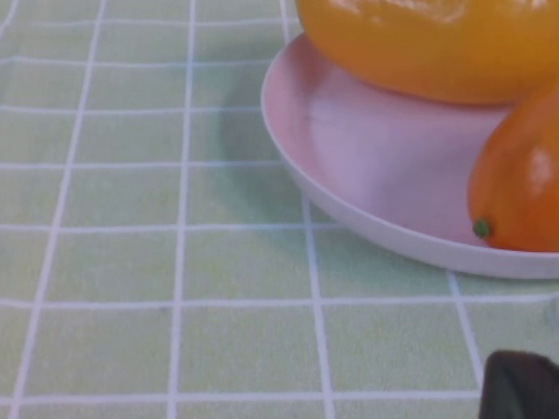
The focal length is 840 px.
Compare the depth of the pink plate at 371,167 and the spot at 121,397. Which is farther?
the pink plate at 371,167
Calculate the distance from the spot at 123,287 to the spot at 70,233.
roughly 3.8 cm
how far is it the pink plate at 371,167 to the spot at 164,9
roughly 17.4 cm
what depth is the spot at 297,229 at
roughly 32.0 cm
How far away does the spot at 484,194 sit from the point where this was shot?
roughly 29.1 cm
